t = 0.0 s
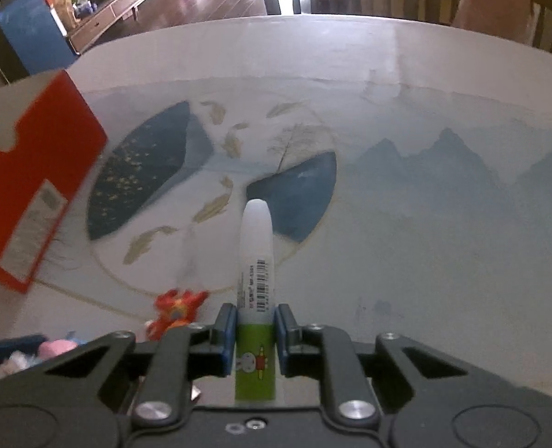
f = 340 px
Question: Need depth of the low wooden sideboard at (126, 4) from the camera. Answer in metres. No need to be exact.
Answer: 2.3 m

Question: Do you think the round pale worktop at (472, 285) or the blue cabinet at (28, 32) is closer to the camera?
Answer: the round pale worktop

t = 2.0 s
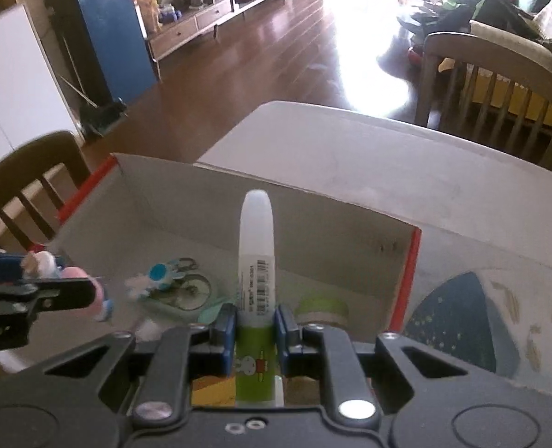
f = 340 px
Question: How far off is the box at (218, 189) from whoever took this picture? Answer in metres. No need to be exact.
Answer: 0.3 m

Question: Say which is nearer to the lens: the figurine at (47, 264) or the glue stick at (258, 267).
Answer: the glue stick

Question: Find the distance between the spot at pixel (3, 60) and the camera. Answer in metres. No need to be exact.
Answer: 1.1 m

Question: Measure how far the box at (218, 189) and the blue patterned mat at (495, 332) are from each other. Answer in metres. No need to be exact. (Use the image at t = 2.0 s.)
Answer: 0.3 m

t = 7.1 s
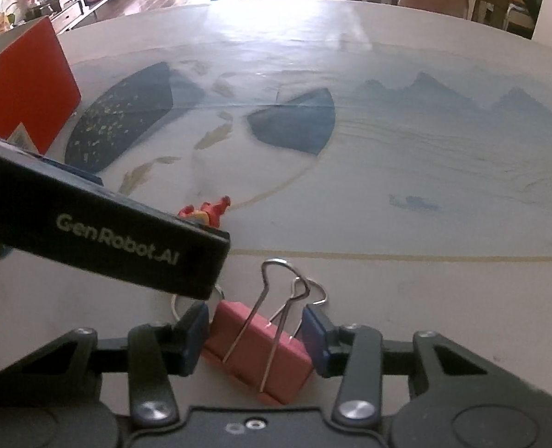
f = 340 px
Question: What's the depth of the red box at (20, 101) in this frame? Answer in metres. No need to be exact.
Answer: 0.2 m

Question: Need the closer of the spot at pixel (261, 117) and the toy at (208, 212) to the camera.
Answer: the toy at (208, 212)

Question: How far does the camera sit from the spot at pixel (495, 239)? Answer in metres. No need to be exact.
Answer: 0.2 m

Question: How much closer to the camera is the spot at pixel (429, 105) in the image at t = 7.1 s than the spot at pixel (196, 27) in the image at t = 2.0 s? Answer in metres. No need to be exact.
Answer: 2.1 m

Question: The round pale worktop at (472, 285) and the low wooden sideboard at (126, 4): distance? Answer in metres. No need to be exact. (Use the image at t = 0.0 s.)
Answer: 3.2 m

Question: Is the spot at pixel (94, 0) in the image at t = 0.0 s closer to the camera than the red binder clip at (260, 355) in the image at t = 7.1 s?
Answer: no

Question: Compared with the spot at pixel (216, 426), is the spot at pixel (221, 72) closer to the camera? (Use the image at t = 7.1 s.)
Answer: no

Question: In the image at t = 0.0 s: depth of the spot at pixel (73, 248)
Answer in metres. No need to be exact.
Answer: 0.3 m

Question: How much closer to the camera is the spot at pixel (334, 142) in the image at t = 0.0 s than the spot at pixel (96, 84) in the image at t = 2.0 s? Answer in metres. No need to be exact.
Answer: 1.5 m

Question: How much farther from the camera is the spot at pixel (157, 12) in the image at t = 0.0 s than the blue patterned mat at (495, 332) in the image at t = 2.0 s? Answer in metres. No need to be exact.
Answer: 2.3 m

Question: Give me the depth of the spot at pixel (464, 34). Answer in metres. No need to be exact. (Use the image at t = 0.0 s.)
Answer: 0.4 m

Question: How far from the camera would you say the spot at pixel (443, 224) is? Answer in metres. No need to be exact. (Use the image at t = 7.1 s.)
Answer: 0.2 m

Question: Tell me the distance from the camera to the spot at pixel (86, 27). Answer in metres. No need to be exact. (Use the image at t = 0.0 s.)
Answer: 2.0 m

